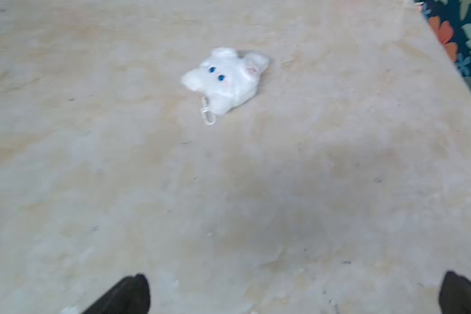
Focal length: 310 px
Q1. After going 5 inches forward, am I still short of the small white plush?
A1. yep

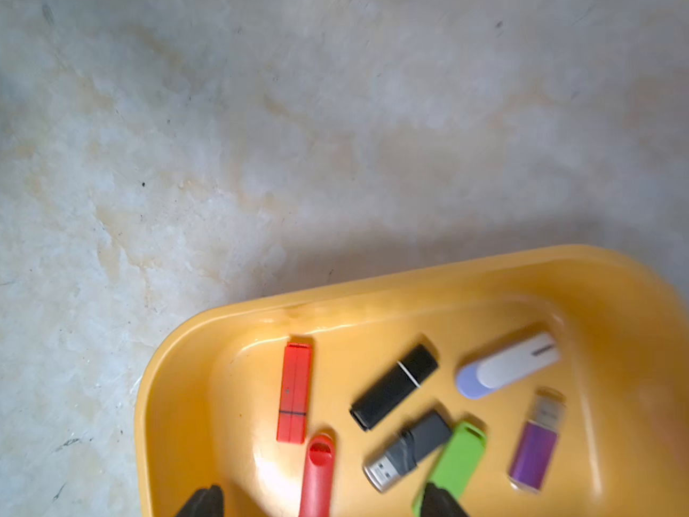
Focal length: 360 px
Q2. After going 7 inches forward, am I still short of the green drive @ (458, 457)?
A2. nope

